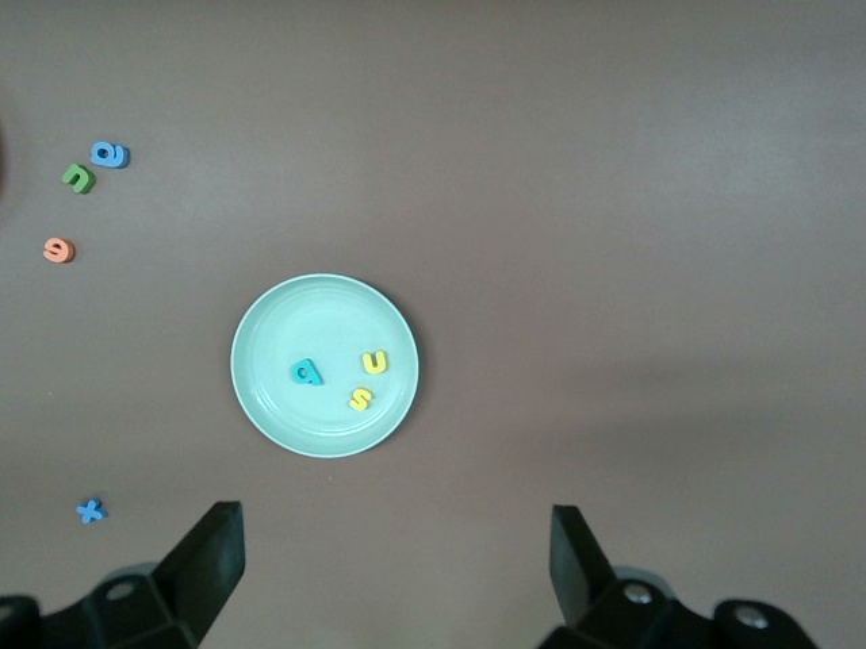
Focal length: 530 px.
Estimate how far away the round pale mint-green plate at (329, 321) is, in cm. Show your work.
Physical span ~ 19.7 cm
Edge pixels: (283, 282), (366, 448)
Span in pixels = sqrt((366 - 283)**2 + (448 - 282)**2) = 186 px
Depth = focal length * physical span / span in pixels = 530 * 19.7 / 186 = 56.1 cm
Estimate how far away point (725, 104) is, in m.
0.534
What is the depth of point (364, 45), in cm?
52.8
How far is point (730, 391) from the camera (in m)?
0.576
